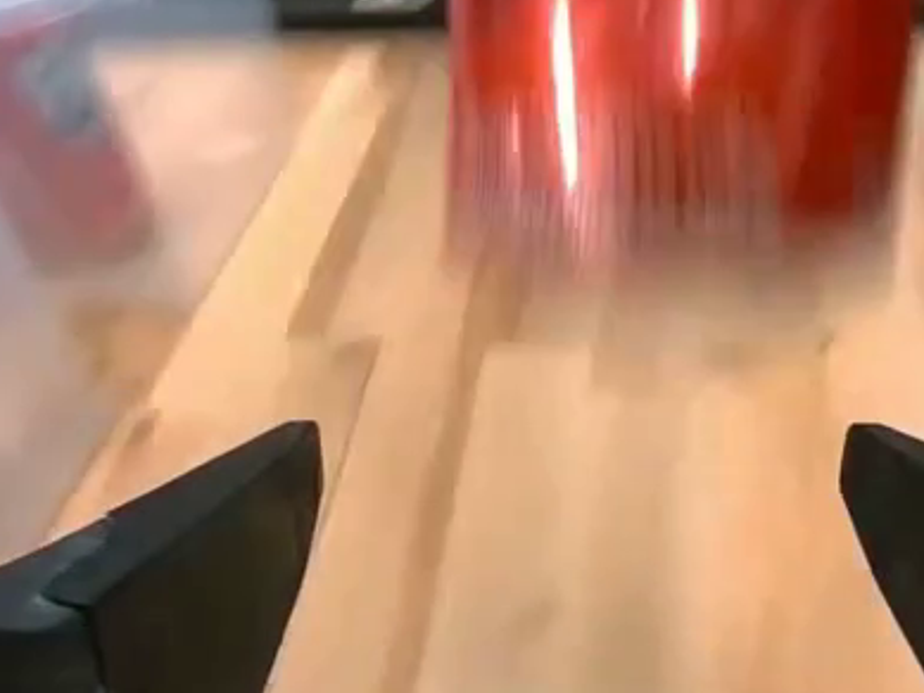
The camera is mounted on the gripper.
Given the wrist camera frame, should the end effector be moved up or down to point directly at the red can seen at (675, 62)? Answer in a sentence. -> Move up in the image.
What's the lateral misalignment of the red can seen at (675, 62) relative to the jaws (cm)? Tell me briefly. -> 0.9 centimeters to the right, approximately.
